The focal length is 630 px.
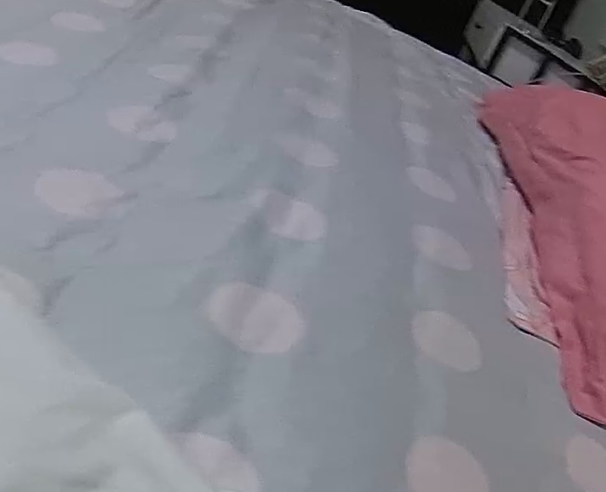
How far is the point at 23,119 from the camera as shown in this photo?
21.76 inches

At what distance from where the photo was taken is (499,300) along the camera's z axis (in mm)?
661

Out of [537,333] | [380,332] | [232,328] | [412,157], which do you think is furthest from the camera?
[412,157]

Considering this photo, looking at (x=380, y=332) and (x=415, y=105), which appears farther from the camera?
(x=415, y=105)

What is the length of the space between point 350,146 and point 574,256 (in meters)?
0.30

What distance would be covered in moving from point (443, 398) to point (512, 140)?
630mm

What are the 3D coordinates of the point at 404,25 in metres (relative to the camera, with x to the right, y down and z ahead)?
(0.426, -0.869, 2.400)

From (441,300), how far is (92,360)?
35.2 cm

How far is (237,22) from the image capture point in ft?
3.37

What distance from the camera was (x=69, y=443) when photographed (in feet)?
0.86

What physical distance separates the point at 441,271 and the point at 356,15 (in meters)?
0.98

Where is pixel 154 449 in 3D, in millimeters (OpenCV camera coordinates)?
(-68, 94, 281)

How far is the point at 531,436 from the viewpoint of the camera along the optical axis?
1.680 feet

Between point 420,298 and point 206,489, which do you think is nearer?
point 206,489

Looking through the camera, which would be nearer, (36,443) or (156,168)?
(36,443)

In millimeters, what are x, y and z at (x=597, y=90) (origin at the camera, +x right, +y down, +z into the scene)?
(849, -473, 1662)

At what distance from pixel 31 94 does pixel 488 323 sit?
0.50 m

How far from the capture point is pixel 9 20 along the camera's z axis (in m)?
0.73

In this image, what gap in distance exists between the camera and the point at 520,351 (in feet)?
1.98

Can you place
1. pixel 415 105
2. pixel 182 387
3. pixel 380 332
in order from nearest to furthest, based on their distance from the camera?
pixel 182 387, pixel 380 332, pixel 415 105

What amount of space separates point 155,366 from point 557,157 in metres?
0.70

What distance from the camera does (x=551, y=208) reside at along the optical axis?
80.8 cm

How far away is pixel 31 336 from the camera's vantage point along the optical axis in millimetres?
298
